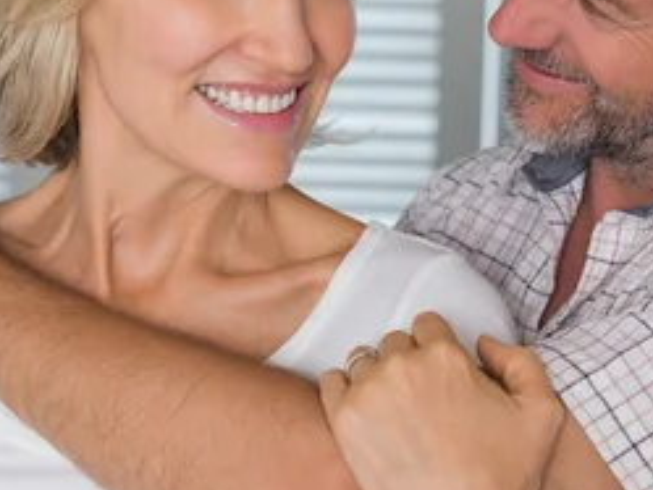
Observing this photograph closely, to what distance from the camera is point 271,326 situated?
171cm

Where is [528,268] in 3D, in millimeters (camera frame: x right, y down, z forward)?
(205, 24, 1976)

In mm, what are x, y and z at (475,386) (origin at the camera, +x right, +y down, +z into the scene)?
(109, 103, 1425)

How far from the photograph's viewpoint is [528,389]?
4.84ft

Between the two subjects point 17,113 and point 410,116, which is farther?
point 410,116

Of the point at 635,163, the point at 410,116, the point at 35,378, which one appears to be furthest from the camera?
the point at 410,116

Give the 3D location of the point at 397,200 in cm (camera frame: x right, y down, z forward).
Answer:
(14, -9, 381)

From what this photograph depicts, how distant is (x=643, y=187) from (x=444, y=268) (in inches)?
13.4

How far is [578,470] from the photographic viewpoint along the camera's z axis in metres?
1.51

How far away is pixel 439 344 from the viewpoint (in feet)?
4.69

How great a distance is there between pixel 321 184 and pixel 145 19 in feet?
7.13

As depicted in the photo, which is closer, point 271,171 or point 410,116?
point 271,171

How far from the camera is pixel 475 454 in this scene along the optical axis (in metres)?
1.41

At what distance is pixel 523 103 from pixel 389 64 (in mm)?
1805

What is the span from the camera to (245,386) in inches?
58.7

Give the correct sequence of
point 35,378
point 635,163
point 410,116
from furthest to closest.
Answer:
point 410,116
point 635,163
point 35,378

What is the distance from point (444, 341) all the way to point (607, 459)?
0.58 feet

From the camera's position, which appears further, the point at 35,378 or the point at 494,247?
the point at 494,247

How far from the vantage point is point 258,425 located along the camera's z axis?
1.46 meters

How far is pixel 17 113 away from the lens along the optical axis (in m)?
1.82

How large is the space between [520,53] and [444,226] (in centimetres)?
22

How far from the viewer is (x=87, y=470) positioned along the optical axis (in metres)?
1.54

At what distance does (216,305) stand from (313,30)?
267mm
